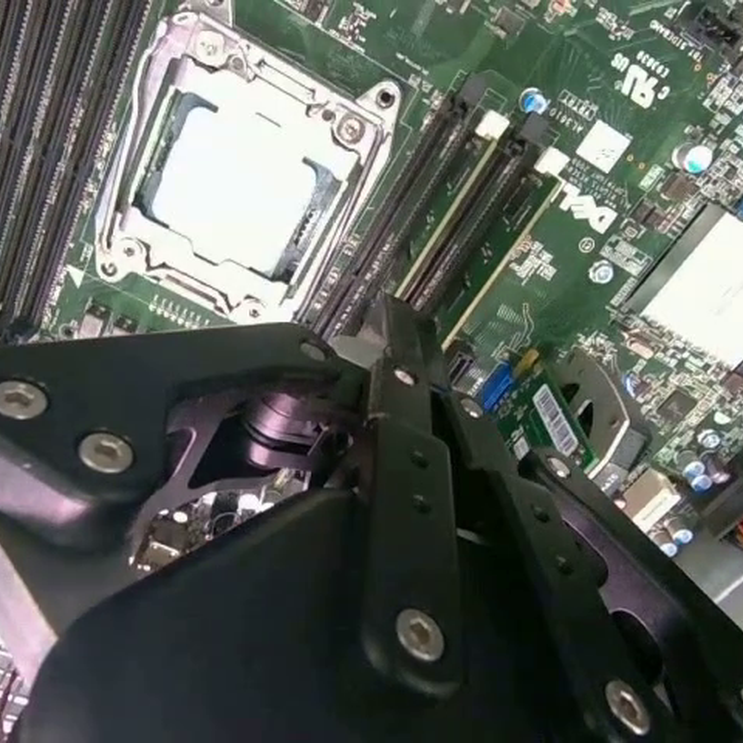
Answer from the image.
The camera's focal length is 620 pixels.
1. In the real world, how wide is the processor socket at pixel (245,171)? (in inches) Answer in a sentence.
The real-world width of the processor socket at pixel (245,171) is close to 3.0 inches.
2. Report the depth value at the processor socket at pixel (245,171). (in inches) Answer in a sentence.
The depth of the processor socket at pixel (245,171) is 7.5 inches.
